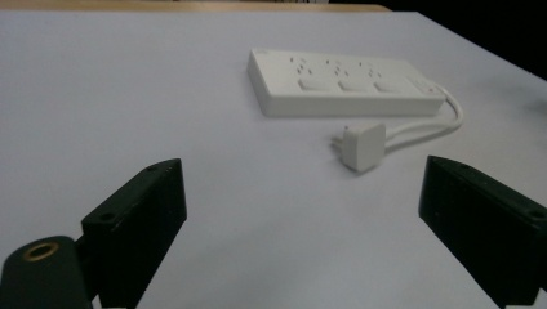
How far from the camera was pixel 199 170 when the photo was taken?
0.20m

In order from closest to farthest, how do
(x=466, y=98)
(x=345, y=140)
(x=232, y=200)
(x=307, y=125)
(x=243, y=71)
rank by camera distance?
1. (x=232, y=200)
2. (x=345, y=140)
3. (x=307, y=125)
4. (x=243, y=71)
5. (x=466, y=98)

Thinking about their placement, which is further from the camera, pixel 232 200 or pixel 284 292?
pixel 232 200

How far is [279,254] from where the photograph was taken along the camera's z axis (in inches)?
6.60

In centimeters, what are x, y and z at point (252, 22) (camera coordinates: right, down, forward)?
(-3.0, -19.7, 41.6)

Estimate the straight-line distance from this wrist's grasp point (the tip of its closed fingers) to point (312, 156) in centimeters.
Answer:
12.5

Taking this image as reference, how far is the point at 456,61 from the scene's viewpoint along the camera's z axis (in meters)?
0.48

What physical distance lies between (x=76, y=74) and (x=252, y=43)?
20.2 centimetres

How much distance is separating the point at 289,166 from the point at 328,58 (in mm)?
163

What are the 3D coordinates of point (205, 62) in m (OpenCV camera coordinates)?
(-0.074, -0.102, 0.308)

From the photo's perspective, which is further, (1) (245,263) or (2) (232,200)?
(2) (232,200)

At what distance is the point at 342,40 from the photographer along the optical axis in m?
0.44

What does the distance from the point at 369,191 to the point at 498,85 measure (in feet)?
1.25

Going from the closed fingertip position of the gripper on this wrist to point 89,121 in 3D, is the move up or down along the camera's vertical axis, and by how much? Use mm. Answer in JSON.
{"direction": "up", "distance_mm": 32}

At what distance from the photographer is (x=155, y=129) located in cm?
22.1

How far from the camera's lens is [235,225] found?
0.574ft

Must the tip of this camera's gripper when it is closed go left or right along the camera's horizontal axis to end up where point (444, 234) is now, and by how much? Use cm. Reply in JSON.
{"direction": "right", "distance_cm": 4.3}

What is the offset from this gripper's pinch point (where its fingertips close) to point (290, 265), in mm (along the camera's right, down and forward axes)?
(0, 59, 51)

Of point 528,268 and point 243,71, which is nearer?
point 528,268

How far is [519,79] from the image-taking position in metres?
0.48

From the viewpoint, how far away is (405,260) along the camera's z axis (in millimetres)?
182

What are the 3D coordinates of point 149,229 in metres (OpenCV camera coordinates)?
(-0.033, 0.020, 0.075)

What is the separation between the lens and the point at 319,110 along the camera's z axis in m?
0.27

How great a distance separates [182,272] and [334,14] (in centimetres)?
52.6

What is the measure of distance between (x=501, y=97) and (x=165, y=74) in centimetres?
46.2

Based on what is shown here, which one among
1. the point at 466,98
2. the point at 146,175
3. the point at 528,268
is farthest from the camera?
the point at 466,98

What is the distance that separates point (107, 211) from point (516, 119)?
0.47 m
